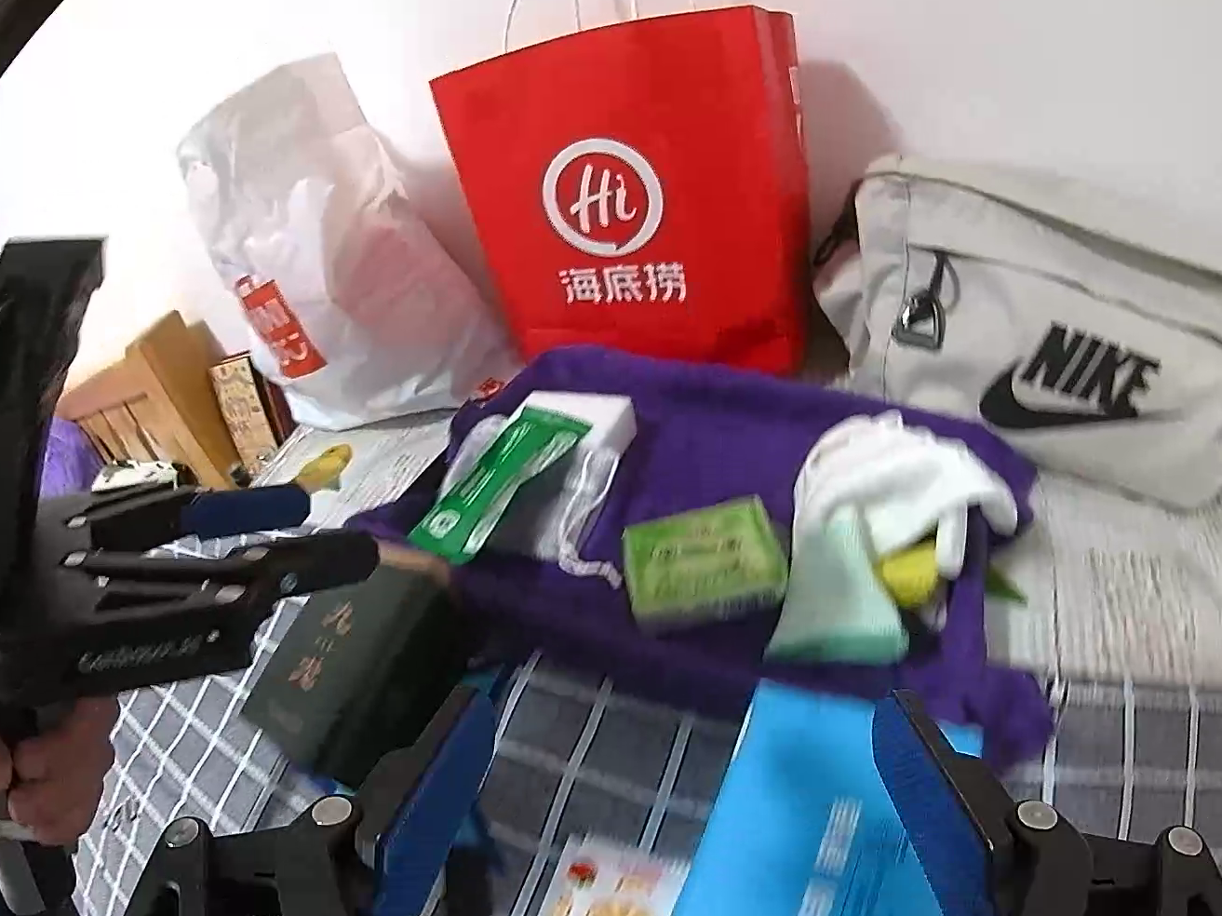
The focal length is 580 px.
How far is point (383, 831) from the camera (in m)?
0.07
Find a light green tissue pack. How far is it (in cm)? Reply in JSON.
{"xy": [715, 562], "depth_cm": 27.6}
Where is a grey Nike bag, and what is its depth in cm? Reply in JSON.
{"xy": [1051, 311], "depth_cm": 26.4}
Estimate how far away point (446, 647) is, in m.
0.26
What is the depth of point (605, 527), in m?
0.33
